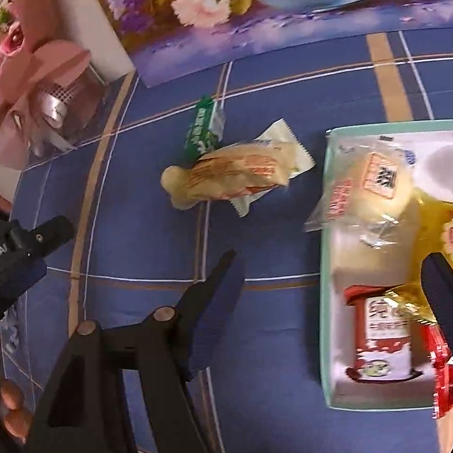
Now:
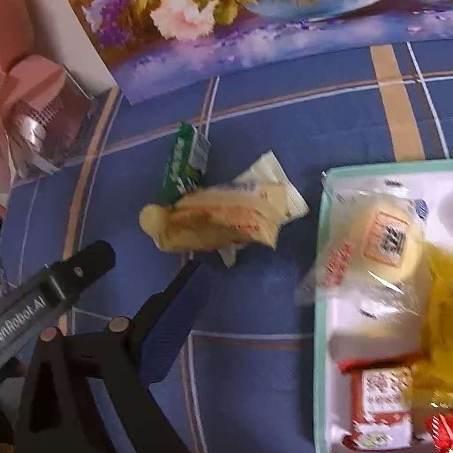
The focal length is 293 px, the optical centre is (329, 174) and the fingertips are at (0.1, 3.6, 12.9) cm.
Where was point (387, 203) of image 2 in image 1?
[381, 150]
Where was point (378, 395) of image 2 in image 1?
[380, 321]
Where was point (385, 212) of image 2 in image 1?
[379, 154]
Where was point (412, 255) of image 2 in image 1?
[403, 192]
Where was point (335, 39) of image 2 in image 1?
[336, 27]
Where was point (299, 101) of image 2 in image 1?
[305, 80]
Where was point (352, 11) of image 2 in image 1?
[351, 4]
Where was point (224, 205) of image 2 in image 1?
[243, 154]
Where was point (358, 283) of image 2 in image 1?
[358, 215]
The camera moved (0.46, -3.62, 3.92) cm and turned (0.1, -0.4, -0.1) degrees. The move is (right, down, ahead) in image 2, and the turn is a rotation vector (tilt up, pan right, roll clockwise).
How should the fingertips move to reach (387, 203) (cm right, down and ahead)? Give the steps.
Same point in image 1: (381, 150)
Lens distortion: small
With the camera's turn undone = (381, 150) rotated by (-0.1, 0.4, 0.1) degrees = (383, 151)
Disparity in y = 151 - 203 = -52 px
Pixels from centre = 151 - 174 = -23 px
Depth = (focal length * move down - pixels from centre * move ahead) / disparity = (293 * (-3.62) - (-23) * 3.92) / (-52) = (-1060.66 - (-90.16)) / (-52) = -970.5 / (-52) = 18.7 cm
Right of the camera = (x - centre x) * depth / focal length = (387 - 329) * 18.7 / 293 = 3.7 cm
Down from the camera = (y - centre y) * depth / focal length = (203 - 174) * 18.7 / 293 = 1.9 cm
From the fingertips = (right, down, depth) - fingertips = (3.7, 1.9, 18.7) - (0.1, 3.6, 12.9) = (3.6, -1.7, 5.8) cm
Between the fingers? no
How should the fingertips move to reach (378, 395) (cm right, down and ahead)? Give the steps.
Same point in image 1: (380, 321)
Lens distortion: too large to triangulate
Depth ≈ 14.3 cm
Right of the camera ≈ 3.0 cm
Down from the camera ≈ 13.7 cm
From the fingertips = (right, down, depth) - fingertips = (3.0, 13.7, 14.3) - (0.1, 3.6, 12.9) = (2.9, 10.1, 1.4) cm
Between the fingers? no
